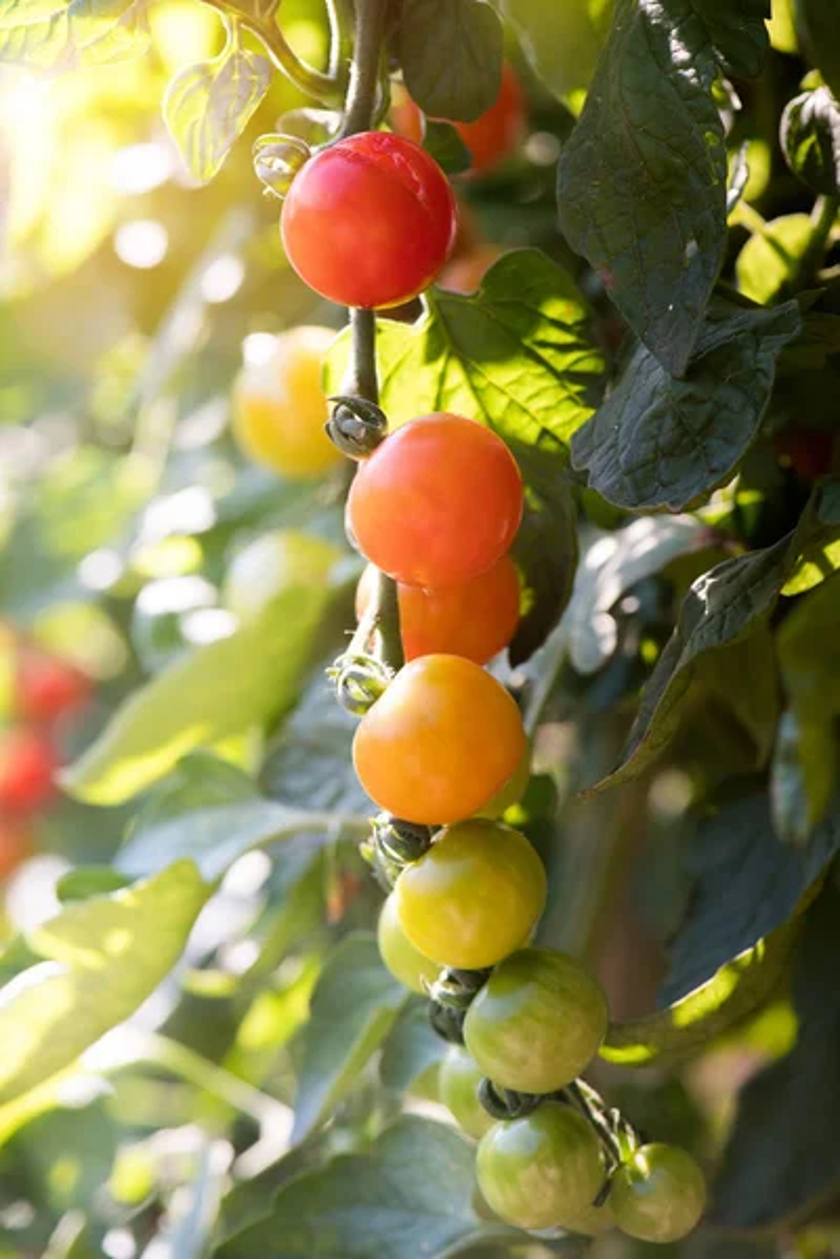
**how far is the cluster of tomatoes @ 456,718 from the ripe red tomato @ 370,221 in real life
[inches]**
The distance of the ripe red tomato @ 370,221 from the cluster of tomatoes @ 456,718 is about 3.5 inches.

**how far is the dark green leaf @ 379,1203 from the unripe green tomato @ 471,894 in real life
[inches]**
The distance of the unripe green tomato @ 471,894 from the dark green leaf @ 379,1203 is about 5.7 inches.

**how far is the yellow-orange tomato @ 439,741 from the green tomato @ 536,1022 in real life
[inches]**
The distance of the green tomato @ 536,1022 from the yellow-orange tomato @ 439,741 is about 2.1 inches.

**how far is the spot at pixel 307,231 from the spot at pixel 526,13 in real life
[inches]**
The distance of the spot at pixel 526,13 from the spot at pixel 307,231 is about 2.9 inches.

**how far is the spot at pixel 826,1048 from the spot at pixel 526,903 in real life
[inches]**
The distance of the spot at pixel 526,903 from the spot at pixel 826,1048 is about 8.0 inches.

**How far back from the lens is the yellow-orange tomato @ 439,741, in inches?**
From the lens, the yellow-orange tomato @ 439,741 is about 14.3 inches away.

